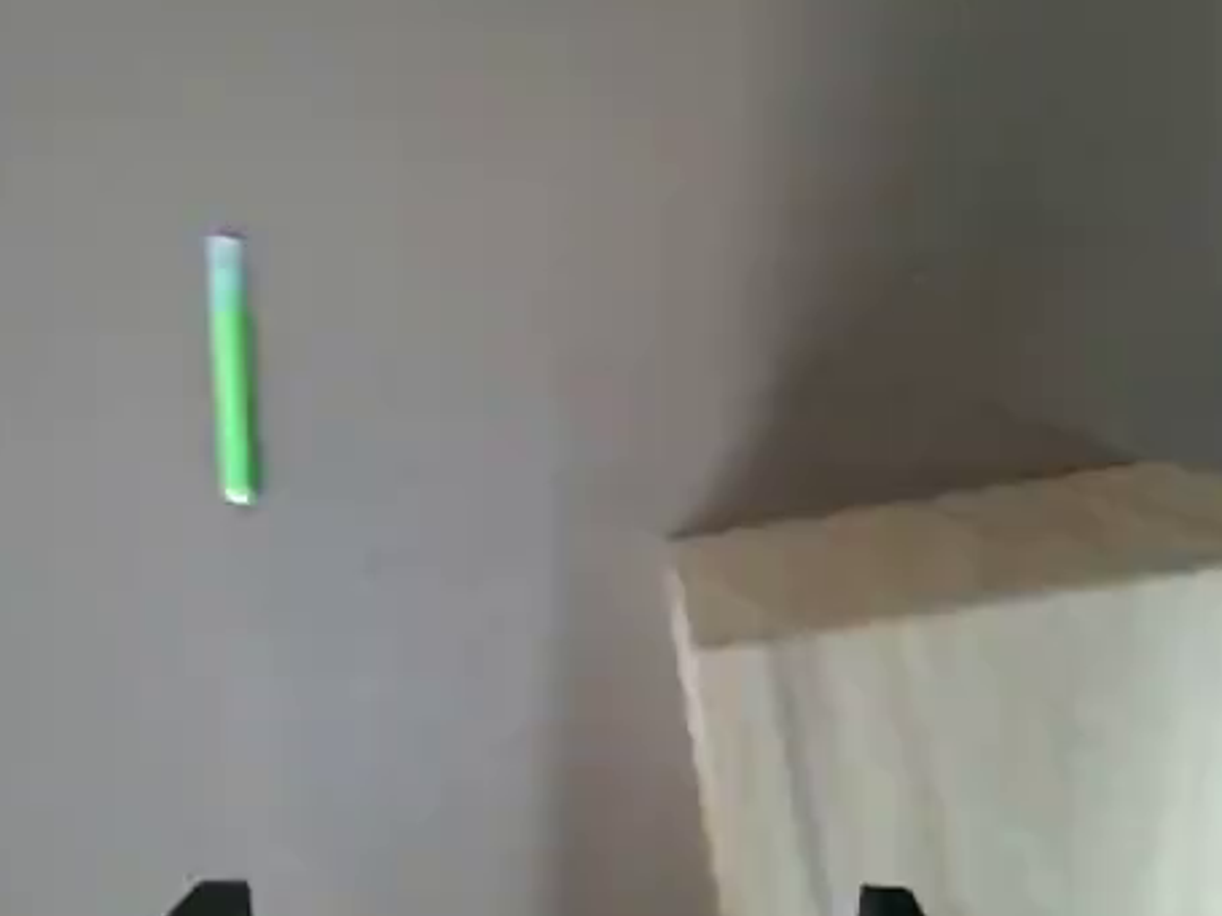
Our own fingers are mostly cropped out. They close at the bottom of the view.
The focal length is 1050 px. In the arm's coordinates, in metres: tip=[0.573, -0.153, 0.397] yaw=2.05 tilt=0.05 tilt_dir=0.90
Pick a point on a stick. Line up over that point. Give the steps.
Stick: pixel (235, 404)
Going straight down, the gripper lands at: (598, 529)
Offset right in the picture ≈ -0.185 m
Offset up in the picture ≈ 0.066 m
Picture right, in the arm's axes = (cos(yaw), sin(yaw)) = (cos(2.05), sin(2.05)) = (-0.461, 0.887)
Picture up, in the arm's axes = (-sin(yaw), cos(yaw)) = (-0.887, -0.461)
Move = offset right × picture right + offset up × picture up = -0.185 × (-0.461, 0.887) + 0.066 × (-0.887, -0.461) = (0.027, -0.195) m
Goal = tip + move = (0.573, -0.153) + (0.027, -0.195) = (0.600, -0.348) m
Distance to move = √(0.027² + (-0.195)²) = 0.197 m
Already lined up (within 0.02 m)? 0.197 ≥ 0.02, so no
